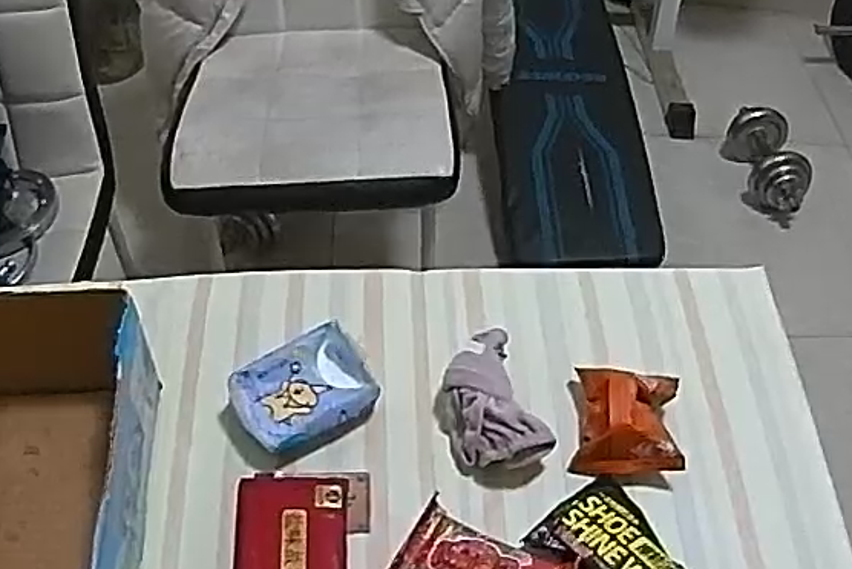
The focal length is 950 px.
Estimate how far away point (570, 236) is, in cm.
173.2
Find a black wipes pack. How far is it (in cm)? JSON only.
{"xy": [625, 562], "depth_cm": 61.5}
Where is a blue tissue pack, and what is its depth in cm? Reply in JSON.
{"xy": [299, 390], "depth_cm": 67.8}
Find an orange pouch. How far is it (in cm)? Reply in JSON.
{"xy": [625, 424], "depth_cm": 66.3}
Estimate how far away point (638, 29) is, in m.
2.31
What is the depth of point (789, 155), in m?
1.90
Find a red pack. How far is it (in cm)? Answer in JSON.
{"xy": [288, 559], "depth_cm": 62.1}
